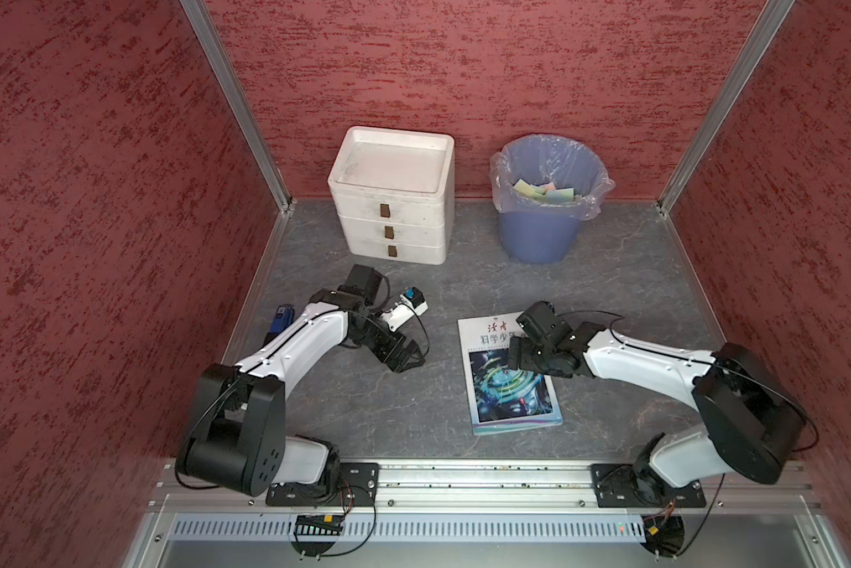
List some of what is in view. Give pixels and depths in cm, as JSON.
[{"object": "discarded sticky notes pile", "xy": [546, 191], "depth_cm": 106.6}, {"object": "white three-drawer storage box", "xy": [392, 189], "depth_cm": 91.6}, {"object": "left connector board", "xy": [304, 525], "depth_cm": 73.5}, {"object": "clear plastic bin liner", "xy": [538, 173], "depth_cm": 106.3}, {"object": "blue trash bin", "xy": [538, 232], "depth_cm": 98.3}]
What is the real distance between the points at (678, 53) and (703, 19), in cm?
7.7
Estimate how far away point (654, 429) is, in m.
0.826
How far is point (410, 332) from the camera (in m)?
0.957
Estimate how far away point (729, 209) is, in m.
0.995
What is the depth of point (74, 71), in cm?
58.4
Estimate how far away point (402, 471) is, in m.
0.778
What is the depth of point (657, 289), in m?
1.044
